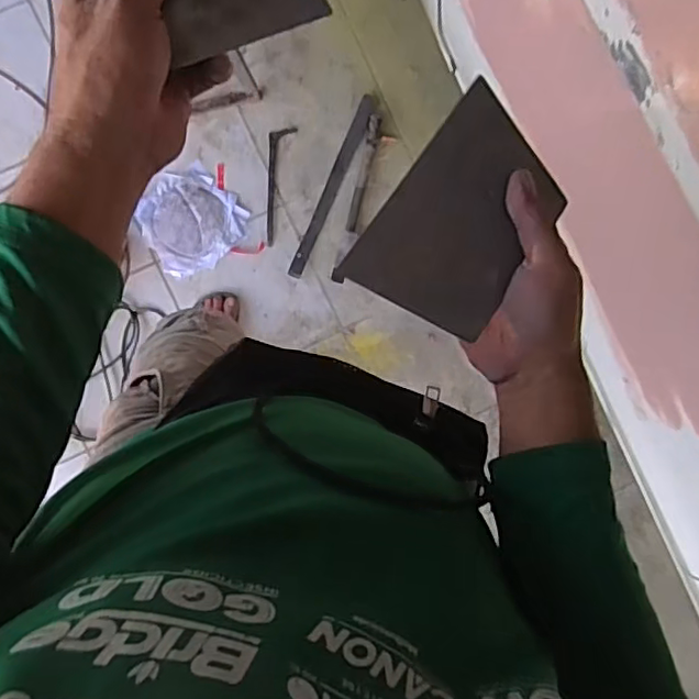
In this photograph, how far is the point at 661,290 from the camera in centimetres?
81.7

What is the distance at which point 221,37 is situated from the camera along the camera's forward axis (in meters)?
0.374

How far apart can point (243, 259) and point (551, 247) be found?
1.122m

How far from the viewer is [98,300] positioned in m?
0.360

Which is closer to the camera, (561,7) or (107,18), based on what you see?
(107,18)

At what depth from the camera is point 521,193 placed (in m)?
0.392

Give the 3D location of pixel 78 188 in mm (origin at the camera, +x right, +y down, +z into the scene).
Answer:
(-140, -83, 330)

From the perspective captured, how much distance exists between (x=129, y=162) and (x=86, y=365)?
0.116 meters

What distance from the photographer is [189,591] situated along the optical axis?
0.241 metres

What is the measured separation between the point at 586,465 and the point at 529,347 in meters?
0.081

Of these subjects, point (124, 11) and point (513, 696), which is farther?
point (124, 11)

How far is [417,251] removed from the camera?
383 millimetres

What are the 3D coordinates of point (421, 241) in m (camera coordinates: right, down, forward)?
(0.043, -0.065, 0.383)

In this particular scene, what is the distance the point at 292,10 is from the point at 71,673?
0.360 m

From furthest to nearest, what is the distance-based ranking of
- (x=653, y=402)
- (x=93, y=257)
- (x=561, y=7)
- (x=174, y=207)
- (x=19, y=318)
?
(x=174, y=207)
(x=653, y=402)
(x=561, y=7)
(x=93, y=257)
(x=19, y=318)

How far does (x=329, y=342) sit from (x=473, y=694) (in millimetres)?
1211

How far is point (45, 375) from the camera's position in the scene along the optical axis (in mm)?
335

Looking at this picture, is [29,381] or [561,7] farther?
[561,7]

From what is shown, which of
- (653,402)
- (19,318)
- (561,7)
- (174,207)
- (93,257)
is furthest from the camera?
(174,207)

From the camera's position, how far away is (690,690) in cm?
146.5

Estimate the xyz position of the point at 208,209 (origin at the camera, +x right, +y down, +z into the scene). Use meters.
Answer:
(-0.318, -0.315, 1.435)

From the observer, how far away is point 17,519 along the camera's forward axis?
0.333 metres

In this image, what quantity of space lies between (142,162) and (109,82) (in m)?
0.046
